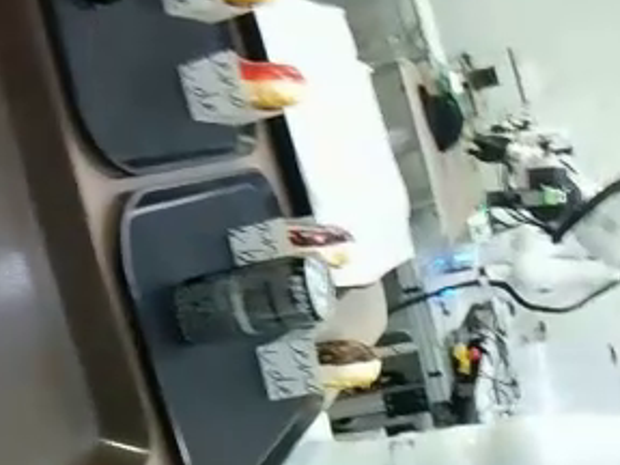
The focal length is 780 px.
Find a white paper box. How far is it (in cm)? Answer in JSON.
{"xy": [289, 362], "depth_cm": 71.2}
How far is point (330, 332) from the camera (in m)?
0.929
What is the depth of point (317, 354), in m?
0.714
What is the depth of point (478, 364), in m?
3.077
